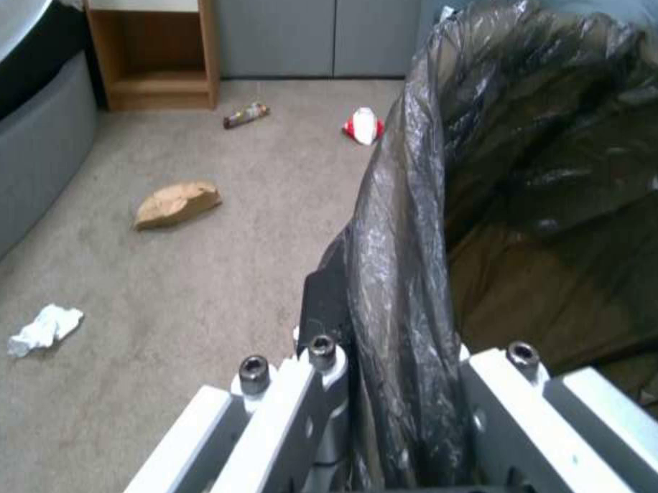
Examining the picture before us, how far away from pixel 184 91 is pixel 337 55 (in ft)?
2.335

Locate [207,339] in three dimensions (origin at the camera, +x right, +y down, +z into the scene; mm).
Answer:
(-213, 124, 622)

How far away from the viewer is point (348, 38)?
5.409ft

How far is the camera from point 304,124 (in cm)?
132.4

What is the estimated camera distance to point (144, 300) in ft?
2.221

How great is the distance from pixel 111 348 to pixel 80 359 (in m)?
0.044

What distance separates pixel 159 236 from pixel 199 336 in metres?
0.290

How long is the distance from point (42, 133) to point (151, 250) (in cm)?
37.4

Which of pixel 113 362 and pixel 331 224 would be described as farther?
pixel 331 224

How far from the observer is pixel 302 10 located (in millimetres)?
1566

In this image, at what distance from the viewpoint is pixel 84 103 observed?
1.073 meters

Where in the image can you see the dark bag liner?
(406,277)

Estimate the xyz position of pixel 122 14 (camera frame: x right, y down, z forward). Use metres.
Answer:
(-0.818, -0.690, 1.412)

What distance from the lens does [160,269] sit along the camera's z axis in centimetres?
74.3

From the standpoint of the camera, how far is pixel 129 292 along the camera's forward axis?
687 mm

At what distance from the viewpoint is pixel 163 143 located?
3.757ft

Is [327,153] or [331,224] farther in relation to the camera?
[327,153]

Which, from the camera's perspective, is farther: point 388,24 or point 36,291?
point 388,24
